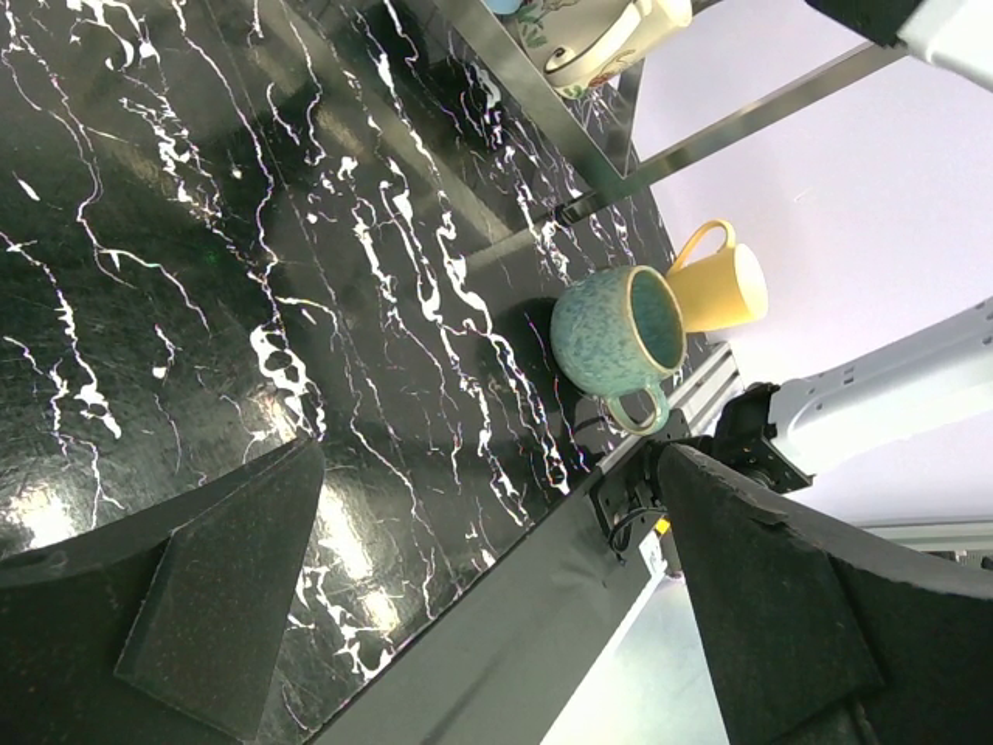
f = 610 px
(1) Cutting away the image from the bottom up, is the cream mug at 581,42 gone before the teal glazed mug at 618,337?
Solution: no
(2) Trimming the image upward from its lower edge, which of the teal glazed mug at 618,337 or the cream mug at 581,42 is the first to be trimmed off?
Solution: the teal glazed mug
